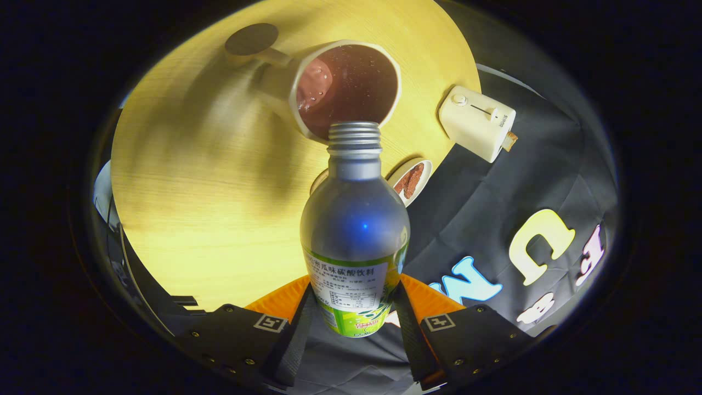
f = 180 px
Query: Pixel (343, 93) and the cup at pixel (342, 88): distance?
Result: Approx. 0.3 inches
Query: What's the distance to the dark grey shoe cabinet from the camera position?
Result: Not visible
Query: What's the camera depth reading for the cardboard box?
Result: Not in the image
Query: Locate the aluminium drink bottle and estimate the distance from the camera (inches).
Result: (355, 219), 3.1 inches
